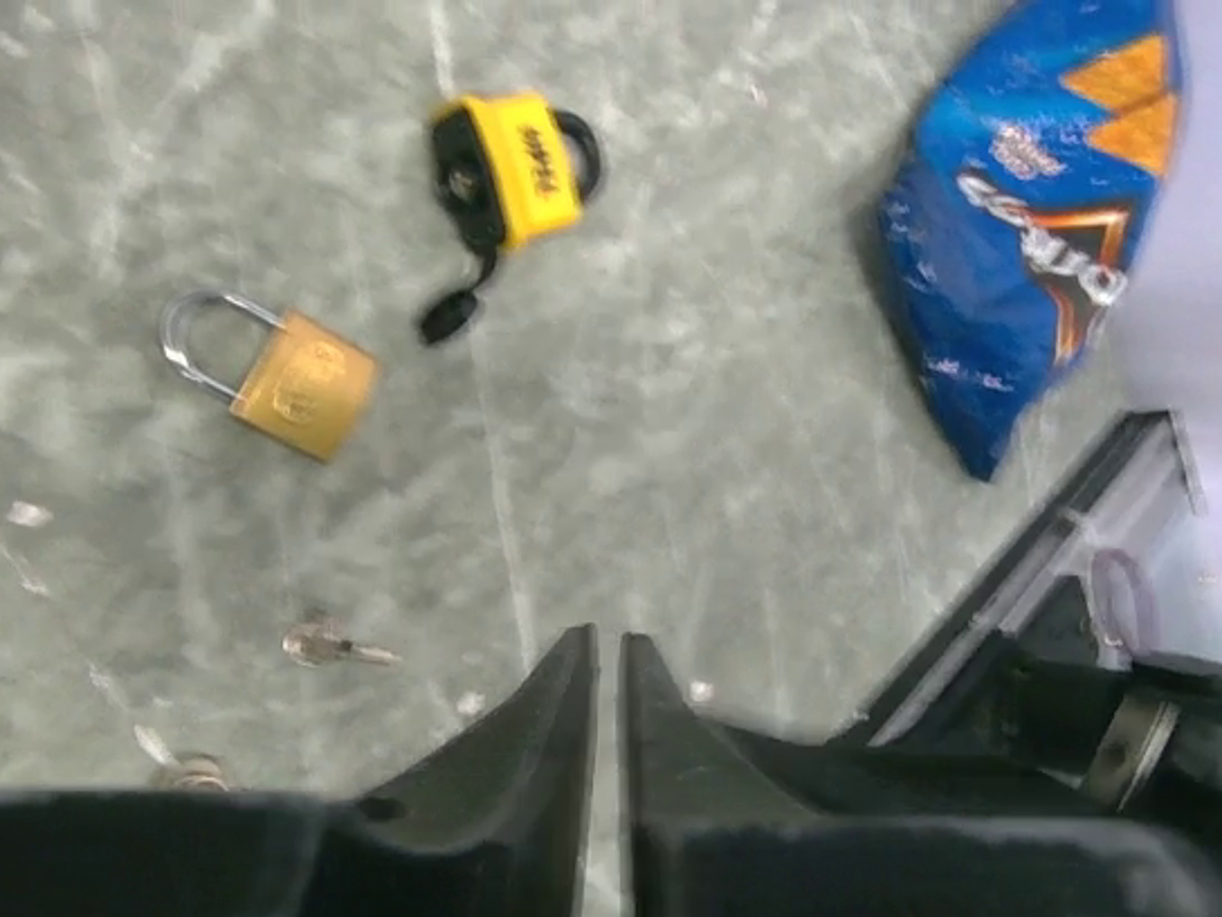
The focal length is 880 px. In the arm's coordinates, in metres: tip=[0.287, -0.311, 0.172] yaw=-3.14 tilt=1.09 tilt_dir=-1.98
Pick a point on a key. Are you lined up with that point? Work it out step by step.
Key: at (335, 648)
Going straight down, the gripper lands at: (318, 623)
Offset right in the image ≈ 0.006 m
Offset up in the image ≈ -0.007 m
Image right, in the arm's axes = (cos(yaw), sin(yaw)) = (cos(-3.14), sin(-3.14)) = (-1.000, -0.002)
Image up, in the arm's axes = (-sin(yaw), cos(yaw)) = (0.002, -1.000)
Move = offset right · image right + offset up · image up = 0.006 · (-1.000, -0.002) + (-0.007) · (0.002, -1.000) = (-0.006, 0.007) m
New position = tip + move = (0.287, -0.311) + (-0.006, 0.007) = (0.281, -0.304) m
Distance to move = √((-0.006)² + 0.007²) = 0.009 m
Lined up (within 0.02 m)? 0.009 < 0.02, so yes
